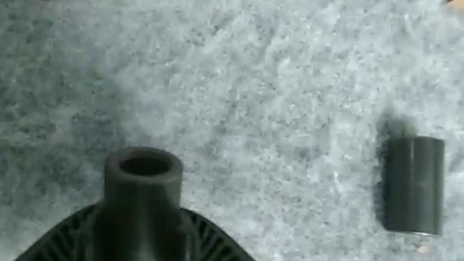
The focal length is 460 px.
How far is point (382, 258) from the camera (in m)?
0.166
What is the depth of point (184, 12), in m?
0.167
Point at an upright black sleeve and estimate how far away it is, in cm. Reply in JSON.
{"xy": [142, 219], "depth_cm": 10.3}
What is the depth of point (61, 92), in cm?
15.3
